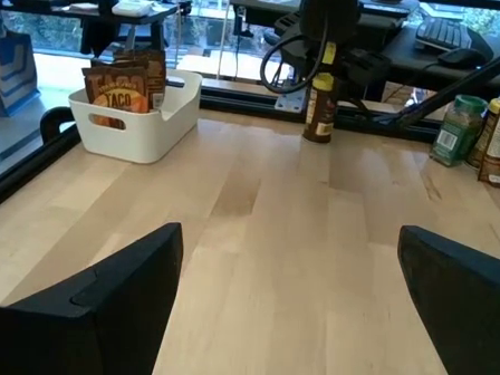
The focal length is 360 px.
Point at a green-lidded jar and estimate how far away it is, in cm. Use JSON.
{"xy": [462, 123], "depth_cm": 54.5}
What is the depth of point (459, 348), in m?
0.079
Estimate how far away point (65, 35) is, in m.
3.156
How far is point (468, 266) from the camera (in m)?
0.076
